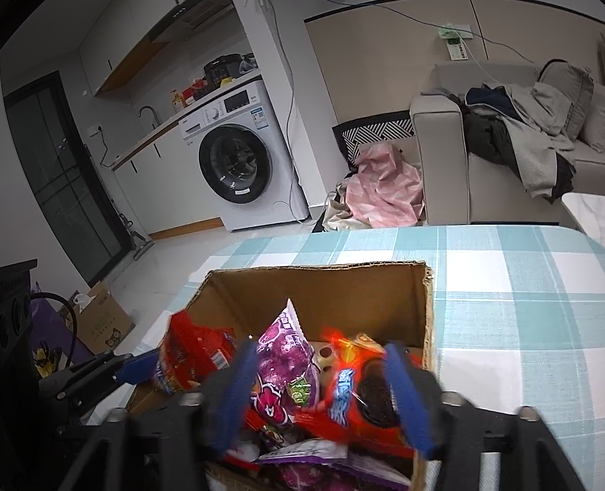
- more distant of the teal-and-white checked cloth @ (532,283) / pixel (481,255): Pixel (481,255).
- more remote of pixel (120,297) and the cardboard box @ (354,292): Pixel (120,297).
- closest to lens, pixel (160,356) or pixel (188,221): Pixel (160,356).
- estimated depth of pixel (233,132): 6 ft.
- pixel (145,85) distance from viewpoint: 9 ft.
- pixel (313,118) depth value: 6 ft.
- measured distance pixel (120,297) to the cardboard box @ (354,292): 8 ft.
